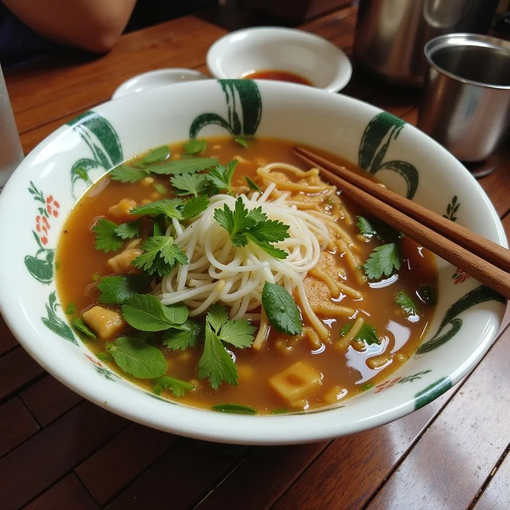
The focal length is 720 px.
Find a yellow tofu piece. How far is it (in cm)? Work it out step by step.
Pixel: (296, 381)
Endpoints: (272, 388), (321, 374)
Apparent span = sqrt((321 - 272)^2 + (388 - 374)^2) = 51 px
Physical span: about 2.0 cm
Distance from the camera = focal length * physical span / apparent span = 720 * 2.0 / 51 = 28.2 cm
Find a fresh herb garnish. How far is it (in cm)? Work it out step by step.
Pixel: (252, 228)
Endpoints: (214, 209), (287, 253)
Apparent span = sqrt((287 - 214)^2 + (253 - 209)^2) = 85 px
Physical span: about 3.6 cm
Distance from the camera = focal length * physical span / apparent span = 720 * 3.6 / 85 = 30.5 cm
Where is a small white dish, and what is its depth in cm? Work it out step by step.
Pixel: (280, 57)
Endpoints: (209, 48), (351, 64)
Apparent span = sqrt((351 - 209)^2 + (64 - 48)^2) = 143 px
Physical span: about 9.7 cm
Distance from the camera = focal length * physical span / apparent span = 720 * 9.7 / 143 = 48.8 cm
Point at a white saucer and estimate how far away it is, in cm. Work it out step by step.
Pixel: (157, 80)
Endpoints: (111, 95), (209, 77)
Apparent span = sqrt((209 - 111)^2 + (95 - 77)^2) = 100 px
Physical span: about 6.2 cm
Distance from the camera = focal length * physical span / apparent span = 720 * 6.2 / 100 = 44.6 cm
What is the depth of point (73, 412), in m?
0.291
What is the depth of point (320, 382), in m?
0.284
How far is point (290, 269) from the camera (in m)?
0.313
